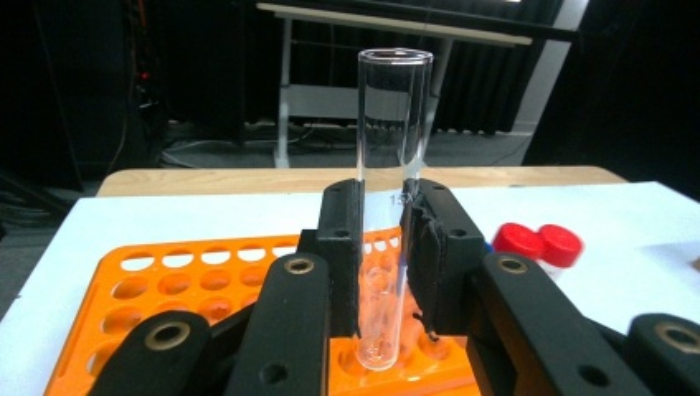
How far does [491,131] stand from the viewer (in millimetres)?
2538

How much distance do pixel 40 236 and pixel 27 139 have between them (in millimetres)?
305

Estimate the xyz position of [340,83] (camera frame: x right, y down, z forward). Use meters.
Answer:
(-0.050, -0.616, 1.910)

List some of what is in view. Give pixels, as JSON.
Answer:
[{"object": "clear glass test tube", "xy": [393, 131]}]

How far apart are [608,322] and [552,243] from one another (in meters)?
0.194

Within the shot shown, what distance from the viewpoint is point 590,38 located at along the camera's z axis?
123.4cm

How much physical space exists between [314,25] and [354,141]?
67.7cm

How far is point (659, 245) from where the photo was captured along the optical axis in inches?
16.30

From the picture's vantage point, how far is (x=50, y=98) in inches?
42.34

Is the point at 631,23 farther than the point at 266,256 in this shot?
Yes

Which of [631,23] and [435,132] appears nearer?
[631,23]

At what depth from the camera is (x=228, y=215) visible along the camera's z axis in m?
0.347

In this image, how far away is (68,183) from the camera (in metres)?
1.219

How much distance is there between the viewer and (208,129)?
1715mm

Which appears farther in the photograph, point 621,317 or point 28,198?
point 28,198

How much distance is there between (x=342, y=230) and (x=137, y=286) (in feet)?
0.595

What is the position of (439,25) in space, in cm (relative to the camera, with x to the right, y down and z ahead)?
(31.9, -61.6, 126.8)

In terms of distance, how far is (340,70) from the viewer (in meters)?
1.872
